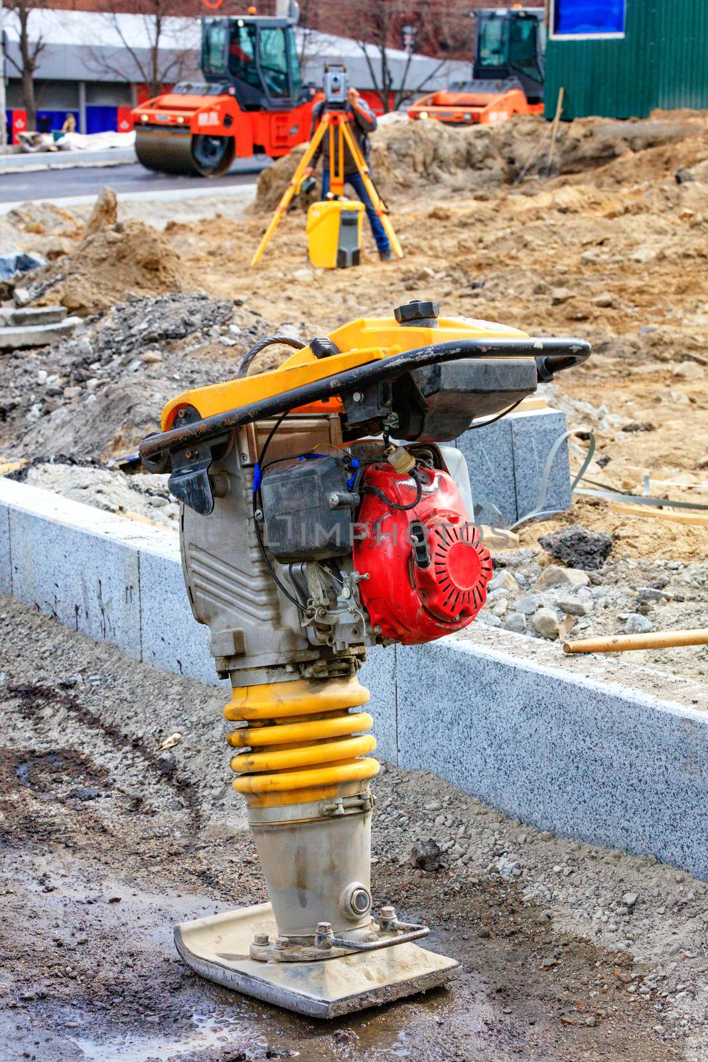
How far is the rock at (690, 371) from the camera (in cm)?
2037.5
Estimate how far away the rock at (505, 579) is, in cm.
1002.3
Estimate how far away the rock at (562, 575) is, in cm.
1001.6
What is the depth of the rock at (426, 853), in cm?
729.3
